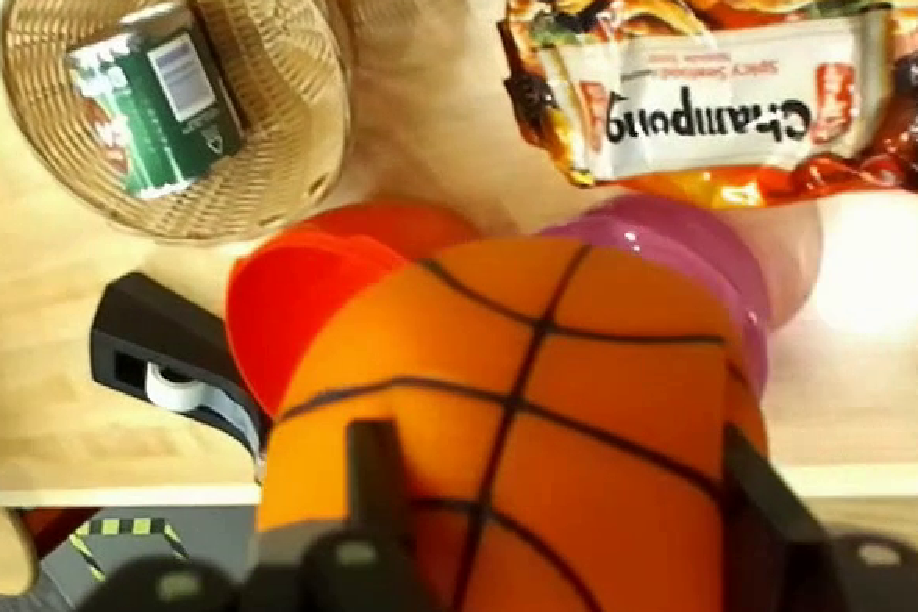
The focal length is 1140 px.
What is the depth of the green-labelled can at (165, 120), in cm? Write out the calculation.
Physical size ≈ 8.0 cm
Edge pixels: (123, 19), (192, 185)
Size in the image = √((192 − 123)² + (185 − 19)²) = 180 px
Depth = focal length × physical size / size in the image = 1140 × 8.0 / 180 = 50.7 cm
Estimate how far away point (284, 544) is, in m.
0.147
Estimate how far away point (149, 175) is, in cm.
54.6
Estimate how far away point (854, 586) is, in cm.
12.0
